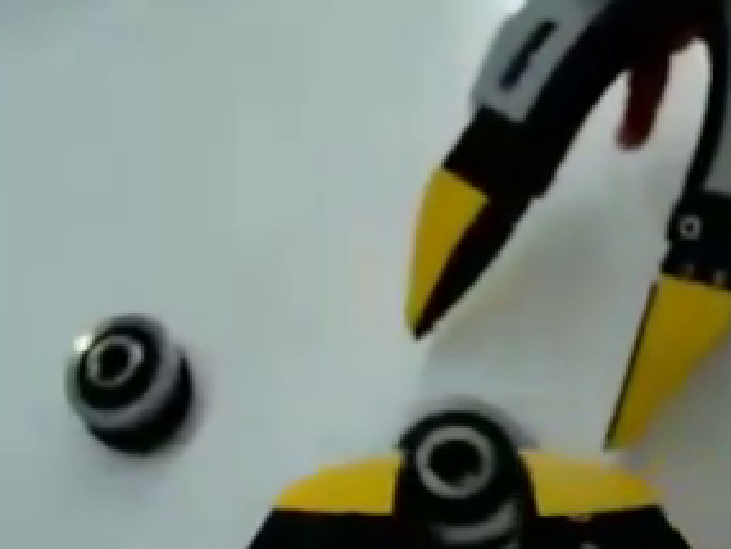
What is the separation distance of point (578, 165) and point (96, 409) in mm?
209

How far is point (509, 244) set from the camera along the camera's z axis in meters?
0.20

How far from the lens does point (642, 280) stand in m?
0.18

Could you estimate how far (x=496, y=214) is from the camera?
0.492ft

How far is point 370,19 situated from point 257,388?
0.878 ft

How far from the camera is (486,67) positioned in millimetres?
152

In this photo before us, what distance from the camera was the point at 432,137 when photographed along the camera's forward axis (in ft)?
0.80

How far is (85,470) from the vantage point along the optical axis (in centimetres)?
15.5

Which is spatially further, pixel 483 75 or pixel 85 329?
pixel 85 329

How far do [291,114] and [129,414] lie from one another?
0.577 ft

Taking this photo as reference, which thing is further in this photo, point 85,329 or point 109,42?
point 109,42

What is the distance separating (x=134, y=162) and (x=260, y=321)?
0.13 m

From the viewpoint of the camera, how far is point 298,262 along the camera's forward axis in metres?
0.20

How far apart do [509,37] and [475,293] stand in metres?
0.09

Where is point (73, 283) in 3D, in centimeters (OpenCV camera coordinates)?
(-12.5, 0.7, 21.0)

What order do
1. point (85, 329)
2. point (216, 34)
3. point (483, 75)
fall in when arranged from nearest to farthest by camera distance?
1. point (483, 75)
2. point (85, 329)
3. point (216, 34)

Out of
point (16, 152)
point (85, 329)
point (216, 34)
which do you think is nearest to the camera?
point (85, 329)

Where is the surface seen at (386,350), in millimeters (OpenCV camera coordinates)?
(6, 24, 175)

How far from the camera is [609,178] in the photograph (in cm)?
21.3

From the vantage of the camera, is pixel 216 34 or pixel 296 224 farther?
pixel 216 34

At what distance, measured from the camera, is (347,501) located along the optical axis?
90mm

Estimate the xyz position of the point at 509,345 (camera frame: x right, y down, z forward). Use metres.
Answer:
(0.045, 0.023, 0.170)

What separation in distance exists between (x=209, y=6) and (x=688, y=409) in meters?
0.43
